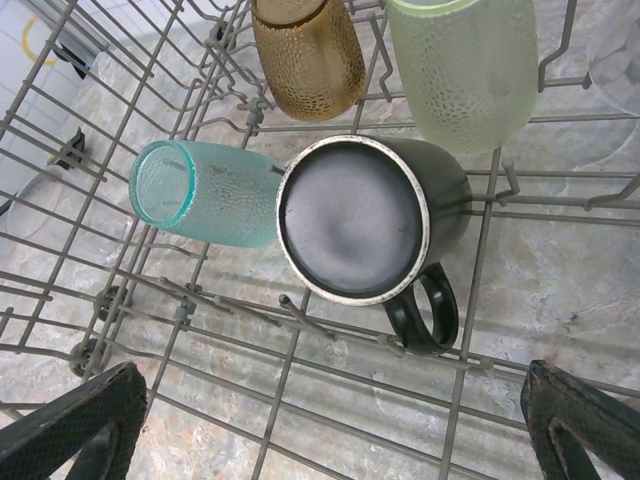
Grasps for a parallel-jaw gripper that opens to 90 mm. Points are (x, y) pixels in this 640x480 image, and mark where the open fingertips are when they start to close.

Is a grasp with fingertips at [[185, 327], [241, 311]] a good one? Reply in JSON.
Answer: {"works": false, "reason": "slips"}

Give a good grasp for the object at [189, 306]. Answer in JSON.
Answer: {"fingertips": [[197, 352], [227, 288]]}

